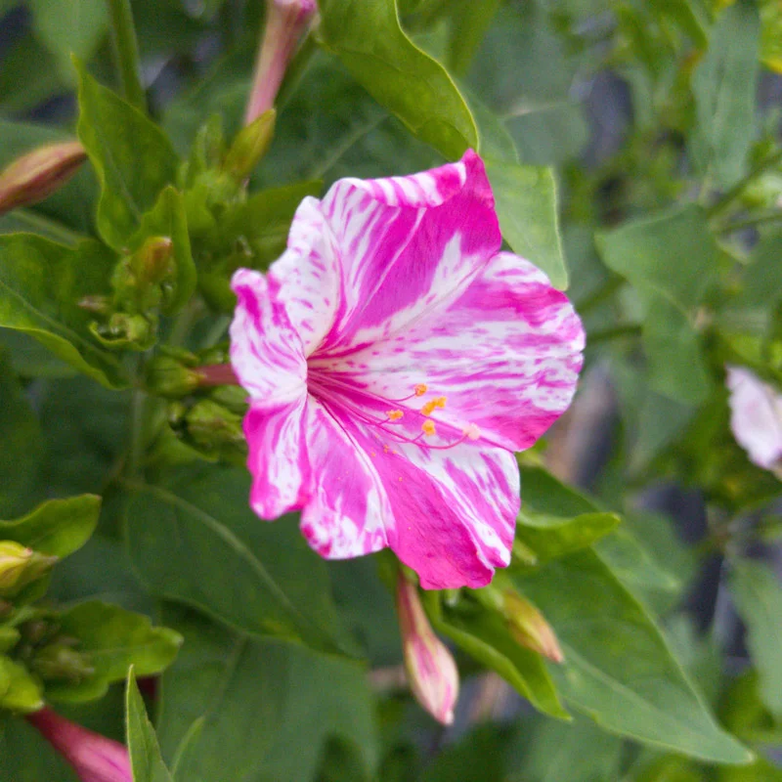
Say the depth of the spot at pixel (260, 540). (Unit: millimeters) Answer: 107 millimetres.
How far away from the viewer does the green leaf at (621, 662) sit, in millimeters? Answer: 107 millimetres.
I'd like the distance from the camera to the pale pink bud at (426, 656). (Unit: millimeters) Answer: 99 millimetres.
Depth comparison between the spot at pixel (762, 205) and the spot at pixel (293, 375): which is farther? Answer: The spot at pixel (762, 205).
How far does the camera sit from the spot at pixel (68, 317), in millimeters? Answer: 93 millimetres.
